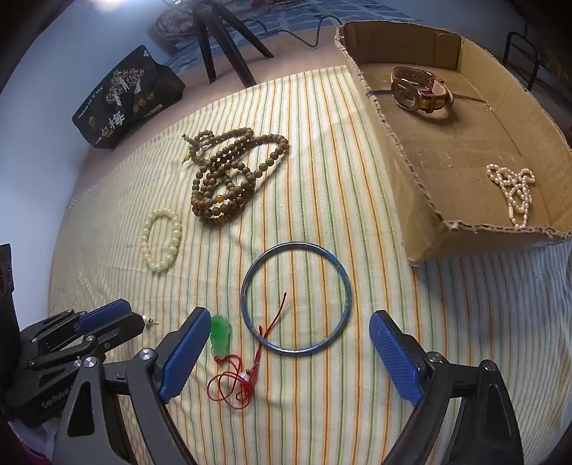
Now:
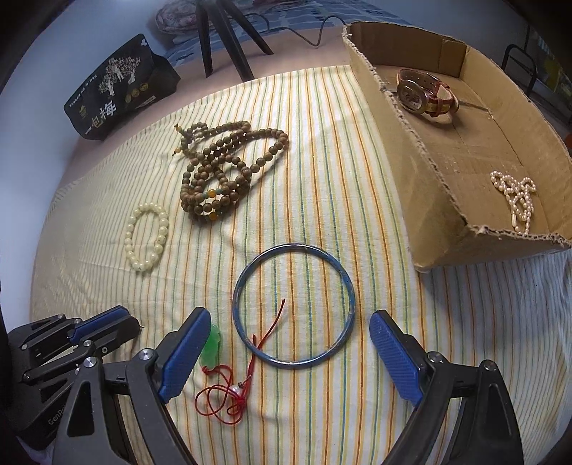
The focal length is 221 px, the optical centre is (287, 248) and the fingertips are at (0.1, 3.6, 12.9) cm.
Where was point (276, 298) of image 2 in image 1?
[279, 291]
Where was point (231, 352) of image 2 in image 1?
[240, 341]
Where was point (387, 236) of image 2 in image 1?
[382, 232]
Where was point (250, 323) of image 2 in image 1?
[256, 315]
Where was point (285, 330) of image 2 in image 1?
[287, 321]
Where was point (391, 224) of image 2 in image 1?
[386, 221]
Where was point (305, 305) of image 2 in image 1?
[305, 297]
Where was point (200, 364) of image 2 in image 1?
[212, 353]
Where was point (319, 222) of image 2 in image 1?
[318, 221]
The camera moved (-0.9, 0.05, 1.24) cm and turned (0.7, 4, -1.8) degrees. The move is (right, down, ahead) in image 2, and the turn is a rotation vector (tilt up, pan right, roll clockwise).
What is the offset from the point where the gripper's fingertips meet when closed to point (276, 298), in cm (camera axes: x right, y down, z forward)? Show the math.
Same point in image 1: (279, 291)
Lens distortion: small
Without the rotation = (279, 291) rotated by (-0.7, -4, 1.8) degrees = (262, 294)
Disparity in x = 262 − 276 = -14 px
Pixels from centre = 262 − 287 = -25 px
Depth = (focal length × move right − pixels from centre × move ahead) / disparity = (221 × (-0.9) − (-25) × 1.24) / (-14) = (-198.9 − (-31)) / (-14) = -167.9 / (-14) = 12.0 cm
Right of the camera = (x − centre x) × depth / focal length = (276 − 287) × 12.0 / 221 = -0.6 cm
Down from the camera = (y − centre y) × depth / focal length = (298 − 248) × 12.0 / 221 = 2.7 cm
From the fingertips = (right, down, depth) − fingertips = (-0.6, 2.7, 12.0) − (0.1, 3.6, 12.9) = (-0.7, -0.9, -0.9) cm
Between the fingers? maybe
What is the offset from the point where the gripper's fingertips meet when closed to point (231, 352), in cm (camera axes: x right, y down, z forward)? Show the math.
Same point in image 1: (240, 341)
Lens distortion: too large to triangulate
Depth ≈ 11.8 cm
Right of the camera ≈ -3.3 cm
Down from the camera ≈ 6.2 cm
From the fingertips = (right, down, depth) − fingertips = (-3.3, 6.2, 11.8) − (0.1, 3.6, 12.9) = (-3.4, 2.6, -1.1) cm
Between the fingers? no
